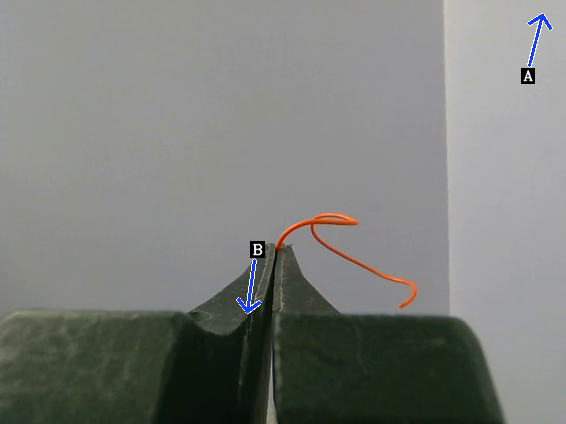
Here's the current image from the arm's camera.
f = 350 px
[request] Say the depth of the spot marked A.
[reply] 423 mm
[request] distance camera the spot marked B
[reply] 79 mm
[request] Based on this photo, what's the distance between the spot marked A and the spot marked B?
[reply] 538 mm
